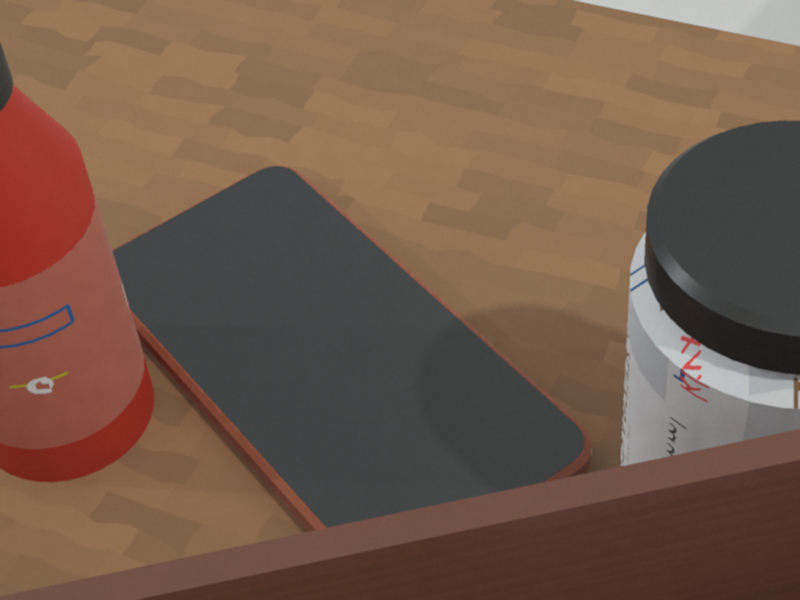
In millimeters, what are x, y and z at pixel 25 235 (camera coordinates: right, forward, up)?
(-86, 346, 15)

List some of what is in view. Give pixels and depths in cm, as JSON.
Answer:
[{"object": "phone", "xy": [335, 359], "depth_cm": 41.9}]

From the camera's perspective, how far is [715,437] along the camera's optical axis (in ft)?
1.005

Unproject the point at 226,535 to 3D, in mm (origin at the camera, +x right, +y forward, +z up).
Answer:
(-45, 392, -61)

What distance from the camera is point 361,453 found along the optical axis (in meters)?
0.396

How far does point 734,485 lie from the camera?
9.87 inches

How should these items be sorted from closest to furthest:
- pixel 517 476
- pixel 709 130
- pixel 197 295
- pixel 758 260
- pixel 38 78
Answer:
pixel 758 260 → pixel 517 476 → pixel 197 295 → pixel 709 130 → pixel 38 78

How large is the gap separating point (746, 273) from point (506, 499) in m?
0.074

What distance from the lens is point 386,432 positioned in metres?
0.400

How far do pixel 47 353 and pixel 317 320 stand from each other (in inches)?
3.37

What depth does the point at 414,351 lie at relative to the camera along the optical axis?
0.419m

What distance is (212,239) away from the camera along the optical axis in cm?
45.5

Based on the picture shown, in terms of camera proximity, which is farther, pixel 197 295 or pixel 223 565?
pixel 197 295

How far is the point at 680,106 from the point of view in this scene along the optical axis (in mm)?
492

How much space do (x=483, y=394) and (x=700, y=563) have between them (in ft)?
0.476

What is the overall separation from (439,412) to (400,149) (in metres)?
0.116

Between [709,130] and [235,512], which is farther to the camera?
[709,130]

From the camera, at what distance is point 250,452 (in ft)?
1.314
